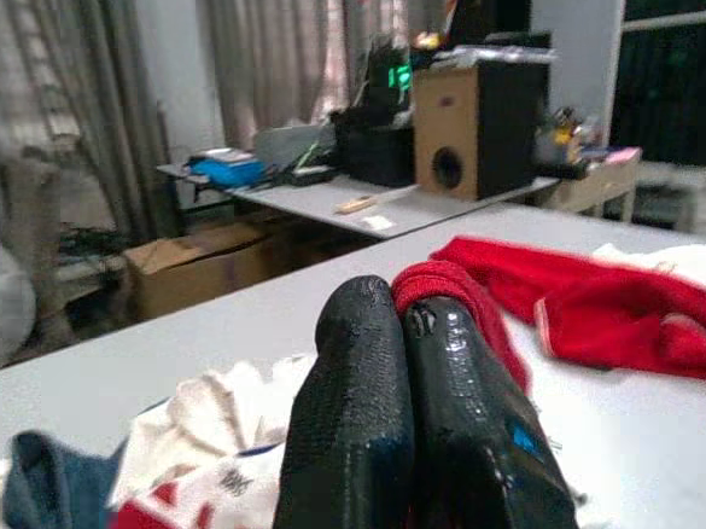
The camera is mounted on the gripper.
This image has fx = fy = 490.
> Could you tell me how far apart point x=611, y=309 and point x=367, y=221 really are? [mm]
Approximately 657 mm.
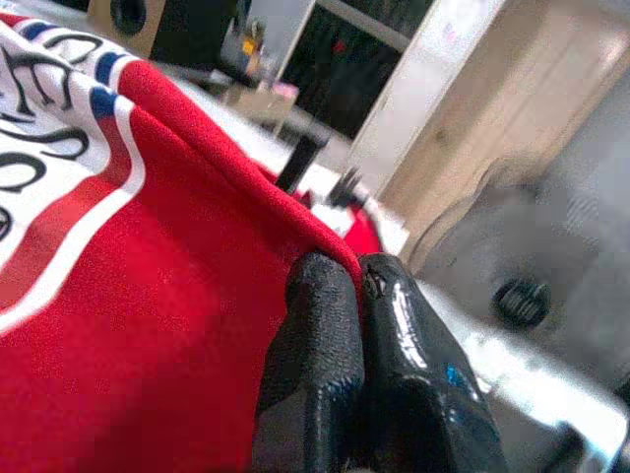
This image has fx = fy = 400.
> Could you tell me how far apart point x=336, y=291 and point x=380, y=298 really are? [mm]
Approximately 8 mm.
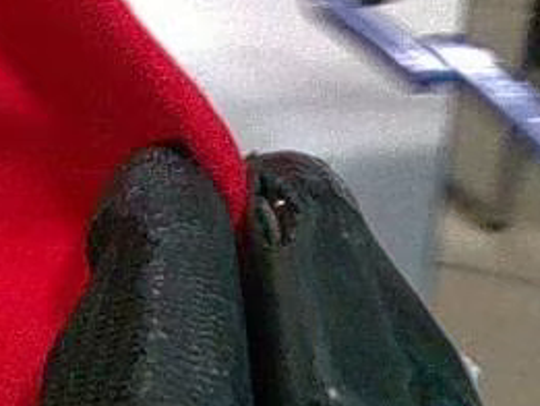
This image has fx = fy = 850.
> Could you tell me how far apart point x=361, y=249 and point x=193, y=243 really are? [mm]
Approximately 15 mm.
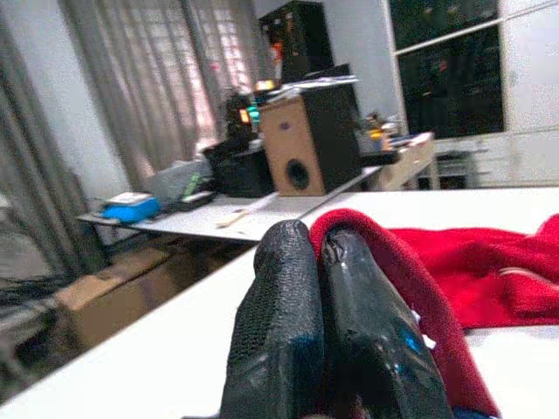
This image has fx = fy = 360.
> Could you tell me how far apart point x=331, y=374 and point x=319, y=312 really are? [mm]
Approximately 11 mm.
